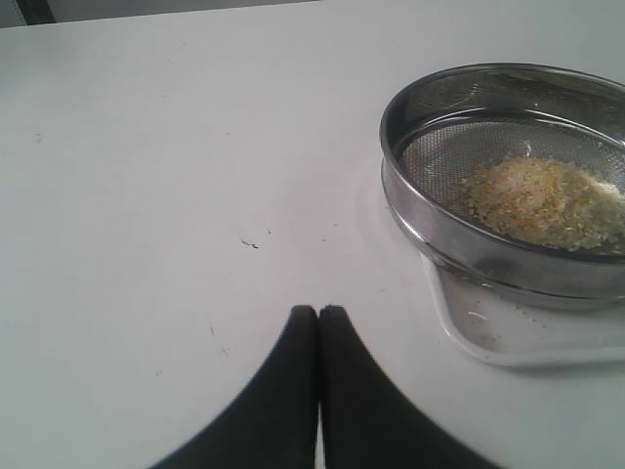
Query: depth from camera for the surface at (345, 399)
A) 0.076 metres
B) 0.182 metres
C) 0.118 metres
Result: A)
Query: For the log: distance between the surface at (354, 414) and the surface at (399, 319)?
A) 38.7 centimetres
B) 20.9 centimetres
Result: B)
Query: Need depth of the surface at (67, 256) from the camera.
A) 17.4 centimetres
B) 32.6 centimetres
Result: B)
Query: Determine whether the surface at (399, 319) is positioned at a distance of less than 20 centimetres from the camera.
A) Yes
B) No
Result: B)
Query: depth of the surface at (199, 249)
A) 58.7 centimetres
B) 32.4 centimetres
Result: B)
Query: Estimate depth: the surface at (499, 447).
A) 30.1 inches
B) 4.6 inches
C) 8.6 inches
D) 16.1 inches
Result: C)
